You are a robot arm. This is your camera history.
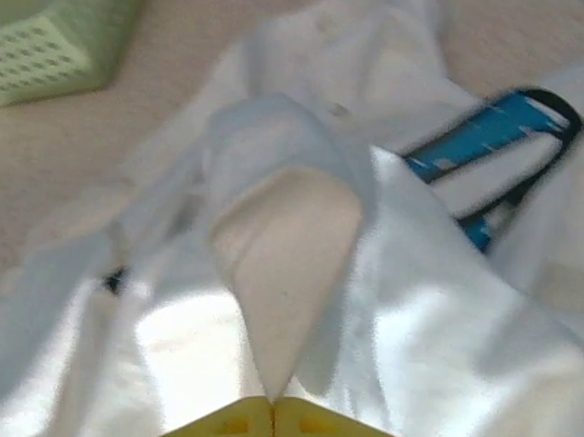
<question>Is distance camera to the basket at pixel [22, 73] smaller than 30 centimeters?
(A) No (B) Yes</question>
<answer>A</answer>
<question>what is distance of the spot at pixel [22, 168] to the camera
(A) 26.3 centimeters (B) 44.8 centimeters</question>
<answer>B</answer>
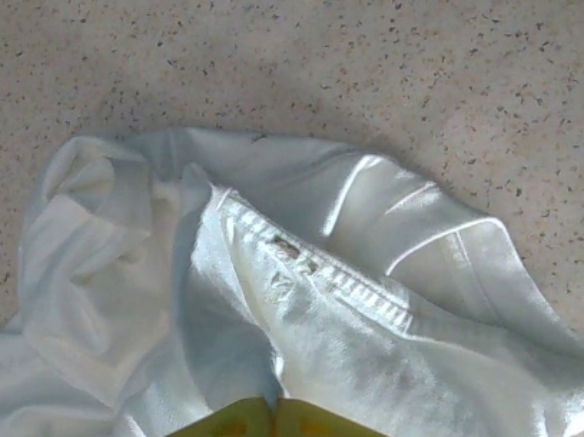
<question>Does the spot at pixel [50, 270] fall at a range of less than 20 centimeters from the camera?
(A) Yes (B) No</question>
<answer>B</answer>
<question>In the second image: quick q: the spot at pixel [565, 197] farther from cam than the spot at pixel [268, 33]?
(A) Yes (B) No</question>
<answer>B</answer>
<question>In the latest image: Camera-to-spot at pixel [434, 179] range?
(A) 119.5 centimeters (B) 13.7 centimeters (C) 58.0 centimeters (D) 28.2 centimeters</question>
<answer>D</answer>
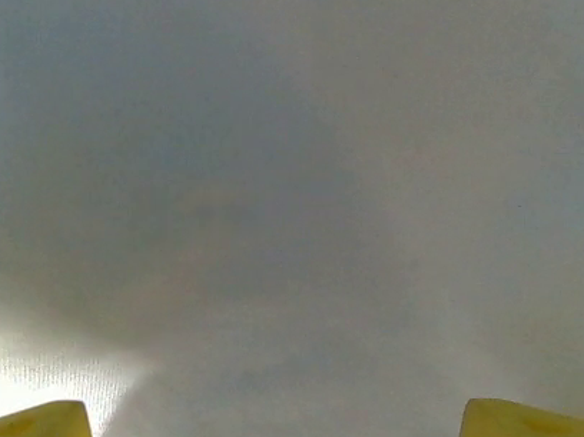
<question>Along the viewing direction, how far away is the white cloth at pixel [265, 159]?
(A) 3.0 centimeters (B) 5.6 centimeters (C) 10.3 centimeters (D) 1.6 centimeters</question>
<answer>C</answer>
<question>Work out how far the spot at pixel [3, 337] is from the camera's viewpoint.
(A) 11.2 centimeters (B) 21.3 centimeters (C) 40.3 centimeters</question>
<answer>A</answer>
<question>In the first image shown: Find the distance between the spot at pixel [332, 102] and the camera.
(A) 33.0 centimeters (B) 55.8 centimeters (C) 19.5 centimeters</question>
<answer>A</answer>
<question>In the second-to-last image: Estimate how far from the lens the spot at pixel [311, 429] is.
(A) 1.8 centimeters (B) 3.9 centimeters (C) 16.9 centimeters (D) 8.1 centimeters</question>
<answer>D</answer>
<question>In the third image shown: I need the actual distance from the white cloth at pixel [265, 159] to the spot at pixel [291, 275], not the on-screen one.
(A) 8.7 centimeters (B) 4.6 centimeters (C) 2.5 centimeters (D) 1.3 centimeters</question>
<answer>C</answer>
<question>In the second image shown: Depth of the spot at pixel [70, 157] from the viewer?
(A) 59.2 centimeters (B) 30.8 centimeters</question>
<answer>B</answer>
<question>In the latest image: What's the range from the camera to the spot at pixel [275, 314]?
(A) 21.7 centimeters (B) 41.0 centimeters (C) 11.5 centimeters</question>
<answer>C</answer>
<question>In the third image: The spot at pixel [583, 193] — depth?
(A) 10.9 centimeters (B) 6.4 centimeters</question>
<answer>A</answer>
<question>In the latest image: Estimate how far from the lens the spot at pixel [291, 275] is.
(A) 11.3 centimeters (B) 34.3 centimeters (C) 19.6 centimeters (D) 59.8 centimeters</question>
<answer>A</answer>
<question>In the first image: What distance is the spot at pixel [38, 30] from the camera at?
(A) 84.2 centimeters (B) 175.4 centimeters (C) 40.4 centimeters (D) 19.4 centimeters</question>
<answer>C</answer>
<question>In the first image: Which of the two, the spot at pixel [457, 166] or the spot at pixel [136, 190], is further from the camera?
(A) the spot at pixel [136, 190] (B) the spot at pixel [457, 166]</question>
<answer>A</answer>
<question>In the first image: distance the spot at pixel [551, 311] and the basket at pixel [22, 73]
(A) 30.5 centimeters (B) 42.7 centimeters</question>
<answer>B</answer>
